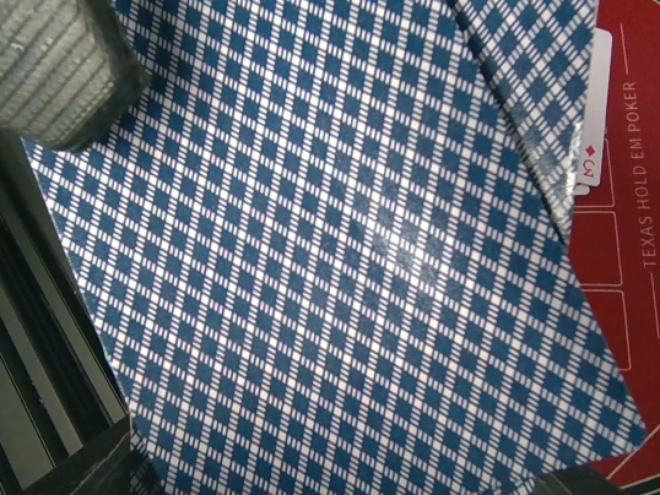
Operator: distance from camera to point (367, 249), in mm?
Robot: Depth: 64 mm.
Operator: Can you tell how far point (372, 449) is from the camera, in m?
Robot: 0.066 m.
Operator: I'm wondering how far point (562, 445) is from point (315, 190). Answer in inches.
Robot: Around 1.9 in.
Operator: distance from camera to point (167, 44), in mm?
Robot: 66 mm from the camera.
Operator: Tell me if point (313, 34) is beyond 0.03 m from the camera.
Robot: yes
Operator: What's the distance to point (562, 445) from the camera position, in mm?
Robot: The camera is 64 mm from point (562, 445).
